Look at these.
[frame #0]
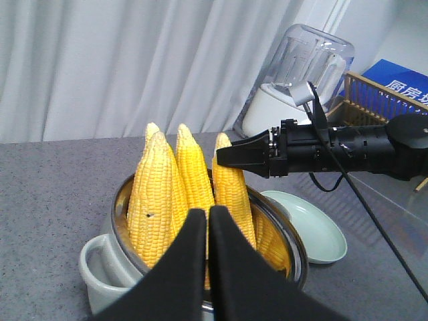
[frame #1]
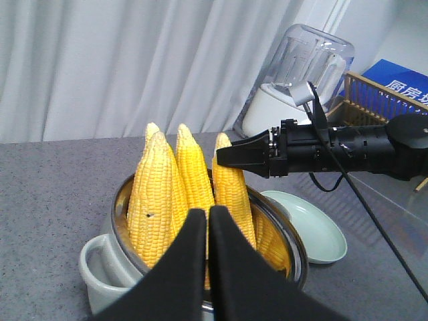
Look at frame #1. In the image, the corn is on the left.
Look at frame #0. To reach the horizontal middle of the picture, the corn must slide right.
